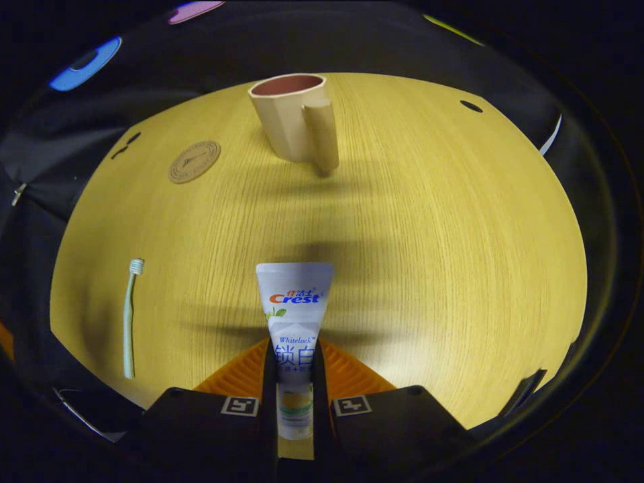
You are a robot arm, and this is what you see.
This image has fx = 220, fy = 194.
<question>Find the toothpaste. Give the pixel, then the depth in cm. It may not be in the frame, in which case answer "can't see it".</question>
<answer>column 294, row 315, 11.6 cm</answer>
<question>Give the pixel coordinates of the table. It may not be in the frame, in which case answer "can't see it".</question>
<answer>column 432, row 255</answer>
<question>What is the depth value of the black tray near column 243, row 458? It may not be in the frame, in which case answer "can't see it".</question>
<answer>can't see it</answer>
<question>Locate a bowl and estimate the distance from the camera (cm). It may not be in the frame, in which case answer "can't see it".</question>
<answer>can't see it</answer>
<question>Point to the cup. It may not be in the frame, in which case answer "can't see it".</question>
<answer>column 291, row 117</answer>
<question>Estimate the distance from the camera to the coaster. It may not be in the frame, in which case answer "can't see it".</question>
<answer>The camera is 25.7 cm from the coaster.</answer>
